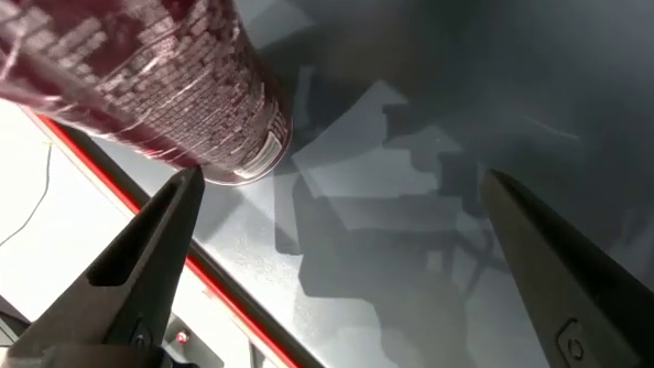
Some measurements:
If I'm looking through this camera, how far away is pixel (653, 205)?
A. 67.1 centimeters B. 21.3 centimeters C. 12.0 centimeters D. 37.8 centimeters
B
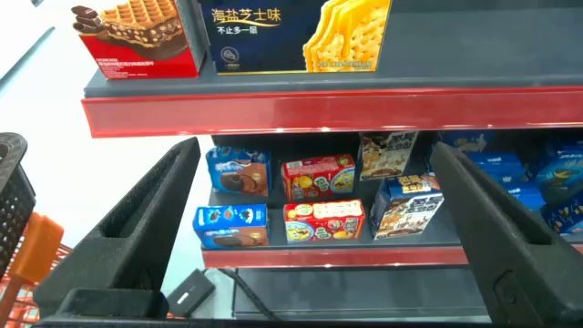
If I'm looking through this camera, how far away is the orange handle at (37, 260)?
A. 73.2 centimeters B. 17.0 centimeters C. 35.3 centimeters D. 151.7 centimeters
C
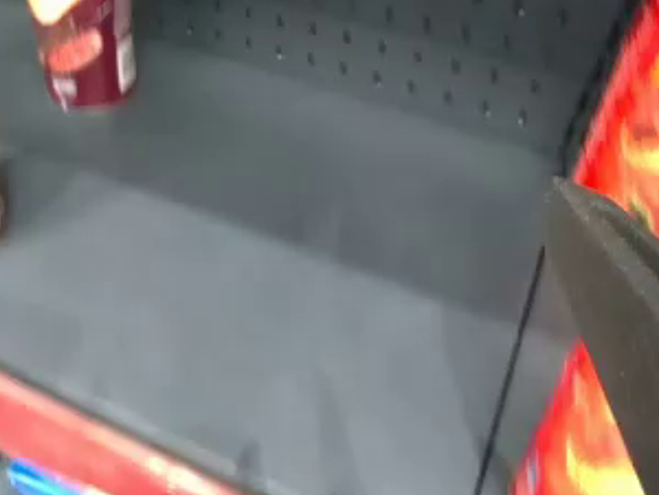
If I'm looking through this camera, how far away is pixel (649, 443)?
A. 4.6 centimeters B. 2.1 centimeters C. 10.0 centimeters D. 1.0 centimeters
C
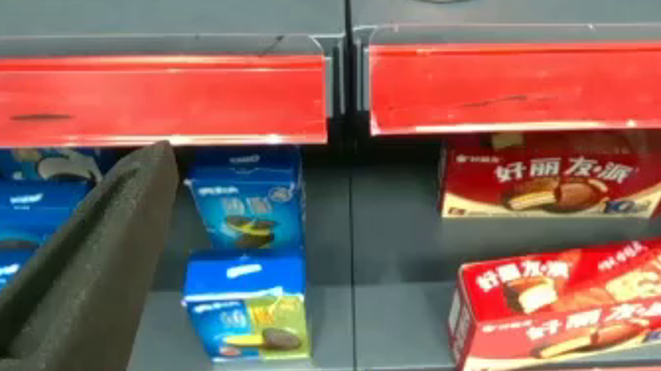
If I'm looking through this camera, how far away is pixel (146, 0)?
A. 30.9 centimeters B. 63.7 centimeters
A
